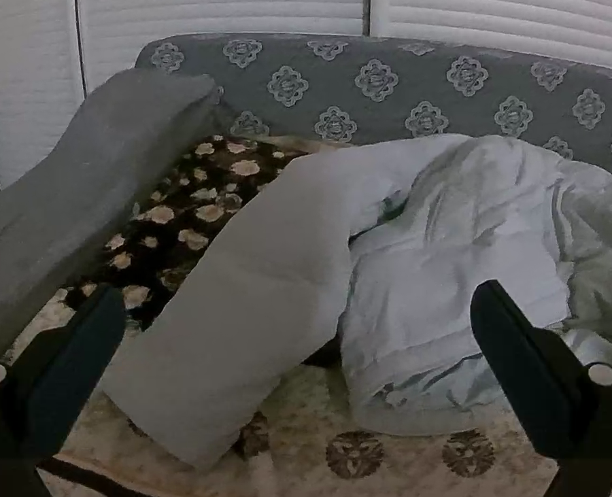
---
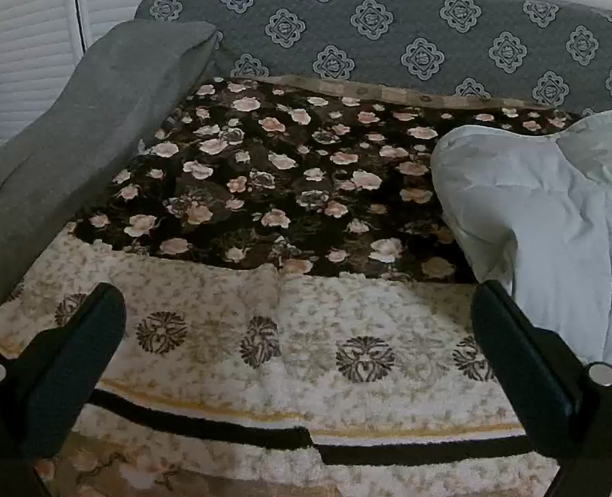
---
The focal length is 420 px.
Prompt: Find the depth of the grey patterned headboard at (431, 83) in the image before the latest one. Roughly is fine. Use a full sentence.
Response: The range from the camera to the grey patterned headboard at (431, 83) in the image before the latest one is 0.80 m.

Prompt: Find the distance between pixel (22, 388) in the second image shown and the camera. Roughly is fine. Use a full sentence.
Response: The depth at pixel (22, 388) in the second image shown is 0.07 m.

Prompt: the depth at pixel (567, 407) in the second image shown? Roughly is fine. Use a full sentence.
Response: Relative to the camera, pixel (567, 407) in the second image shown sits at a depth of 0.07 m.

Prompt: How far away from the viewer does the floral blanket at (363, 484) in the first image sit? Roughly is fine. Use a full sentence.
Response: The camera sees the floral blanket at (363, 484) in the first image at a depth of 0.29 m.

